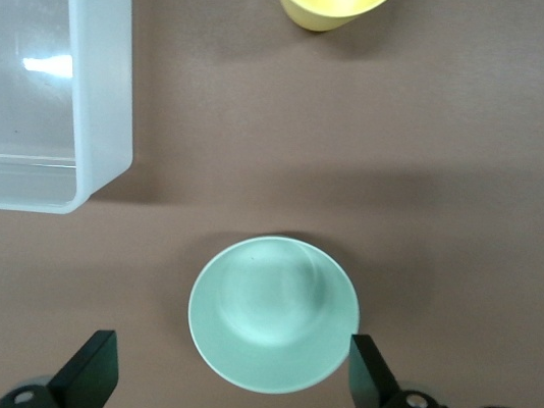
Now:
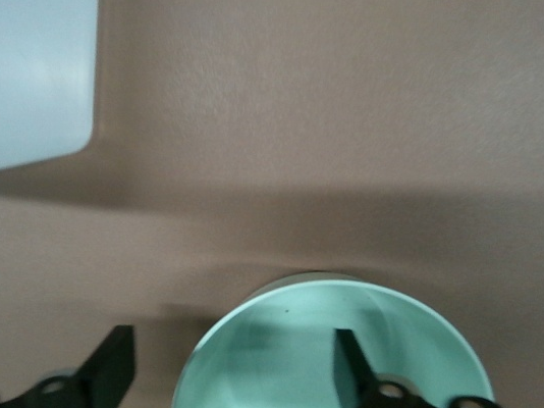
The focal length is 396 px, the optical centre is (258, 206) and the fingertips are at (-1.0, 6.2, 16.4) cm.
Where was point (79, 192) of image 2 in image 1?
[128, 194]
